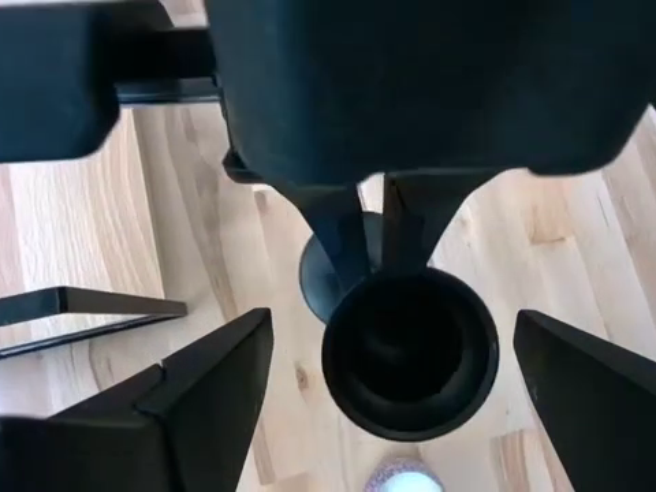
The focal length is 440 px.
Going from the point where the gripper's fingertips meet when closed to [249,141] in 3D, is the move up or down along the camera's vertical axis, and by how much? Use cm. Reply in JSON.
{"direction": "up", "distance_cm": 3.1}

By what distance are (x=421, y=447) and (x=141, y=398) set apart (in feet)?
1.05

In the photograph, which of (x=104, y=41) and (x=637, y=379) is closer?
(x=637, y=379)

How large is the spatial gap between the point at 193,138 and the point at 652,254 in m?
0.41

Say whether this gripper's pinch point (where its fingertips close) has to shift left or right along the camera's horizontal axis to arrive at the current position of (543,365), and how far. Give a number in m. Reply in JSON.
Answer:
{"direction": "right", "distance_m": 0.028}

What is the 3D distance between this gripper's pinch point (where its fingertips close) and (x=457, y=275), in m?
0.27

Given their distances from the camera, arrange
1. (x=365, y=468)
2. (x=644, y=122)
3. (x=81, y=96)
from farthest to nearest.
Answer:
(x=644, y=122) > (x=365, y=468) > (x=81, y=96)

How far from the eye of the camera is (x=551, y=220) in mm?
379

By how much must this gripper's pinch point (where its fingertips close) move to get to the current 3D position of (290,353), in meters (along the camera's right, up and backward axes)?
(-0.046, -0.064, -0.239)

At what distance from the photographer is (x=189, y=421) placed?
2.60 inches

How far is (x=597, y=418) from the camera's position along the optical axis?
7.3cm

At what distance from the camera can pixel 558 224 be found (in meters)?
0.38

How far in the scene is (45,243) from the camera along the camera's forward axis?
1.018ft

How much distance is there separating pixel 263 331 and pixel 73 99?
59 mm

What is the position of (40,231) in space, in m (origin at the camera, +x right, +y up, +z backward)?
(-0.195, 0.010, -0.312)

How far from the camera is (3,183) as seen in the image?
31.7 cm

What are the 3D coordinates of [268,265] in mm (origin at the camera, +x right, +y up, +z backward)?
(-47, -16, -360)

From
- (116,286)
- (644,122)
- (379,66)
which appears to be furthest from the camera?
(644,122)

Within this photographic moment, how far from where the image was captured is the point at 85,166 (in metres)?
0.32

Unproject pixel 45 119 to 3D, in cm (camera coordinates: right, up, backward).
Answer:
(-5.4, 2.4, -8.8)

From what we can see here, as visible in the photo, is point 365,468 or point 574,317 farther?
point 574,317

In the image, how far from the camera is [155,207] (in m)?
0.36

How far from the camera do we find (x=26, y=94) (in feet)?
0.28

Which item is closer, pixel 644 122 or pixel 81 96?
pixel 81 96

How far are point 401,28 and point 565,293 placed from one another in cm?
38.9

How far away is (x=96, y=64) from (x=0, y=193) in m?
0.29

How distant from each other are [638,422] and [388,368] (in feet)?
0.14
